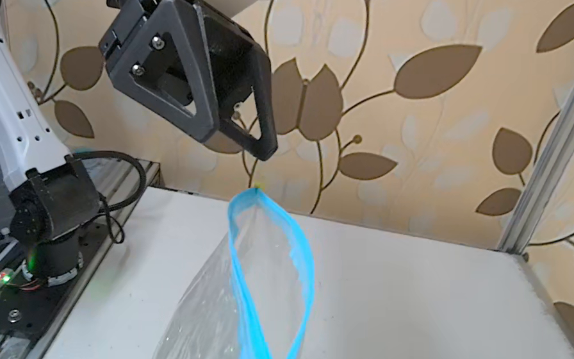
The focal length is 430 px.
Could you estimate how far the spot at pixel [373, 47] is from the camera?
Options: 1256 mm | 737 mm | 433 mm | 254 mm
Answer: 737 mm
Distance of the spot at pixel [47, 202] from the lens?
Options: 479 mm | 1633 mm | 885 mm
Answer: 479 mm
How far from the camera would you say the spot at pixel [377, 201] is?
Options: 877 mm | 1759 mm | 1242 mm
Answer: 877 mm
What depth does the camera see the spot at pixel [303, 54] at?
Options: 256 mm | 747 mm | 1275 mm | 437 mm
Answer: 747 mm
